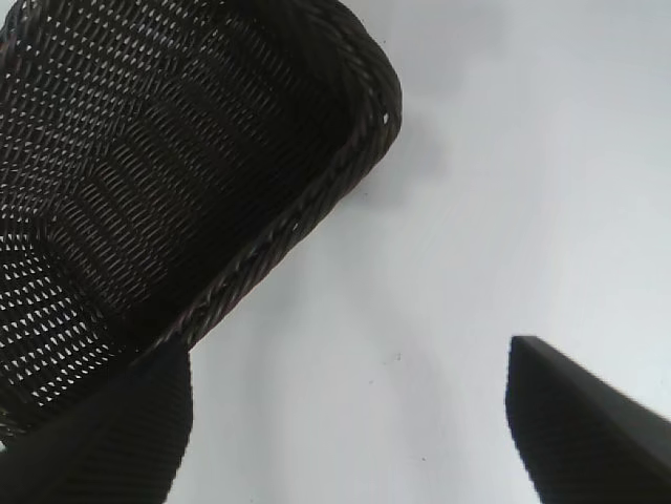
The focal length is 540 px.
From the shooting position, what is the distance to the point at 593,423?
0.085 m

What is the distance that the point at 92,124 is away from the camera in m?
0.362

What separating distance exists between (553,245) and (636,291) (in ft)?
0.162

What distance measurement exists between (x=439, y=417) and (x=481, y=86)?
19.9 cm

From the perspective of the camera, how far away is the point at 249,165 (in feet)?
1.146

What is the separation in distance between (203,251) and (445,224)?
156mm

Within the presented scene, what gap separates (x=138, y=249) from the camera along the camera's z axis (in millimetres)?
364

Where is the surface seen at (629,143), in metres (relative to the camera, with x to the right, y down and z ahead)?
(0.162, -0.054, 0.303)

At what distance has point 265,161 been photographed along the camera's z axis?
0.347 metres

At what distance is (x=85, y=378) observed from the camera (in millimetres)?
321

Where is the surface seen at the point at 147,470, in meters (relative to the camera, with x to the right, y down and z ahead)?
(-0.035, 0.042, 0.098)

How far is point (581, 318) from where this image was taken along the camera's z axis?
11.97 inches

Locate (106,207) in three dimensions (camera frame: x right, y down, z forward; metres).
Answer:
(-0.161, -0.023, 0.374)

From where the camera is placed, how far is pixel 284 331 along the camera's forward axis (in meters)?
0.344

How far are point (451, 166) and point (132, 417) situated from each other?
0.875ft

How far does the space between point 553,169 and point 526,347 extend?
0.228 m

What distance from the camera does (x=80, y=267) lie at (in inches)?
14.71

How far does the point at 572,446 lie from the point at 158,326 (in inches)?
12.11
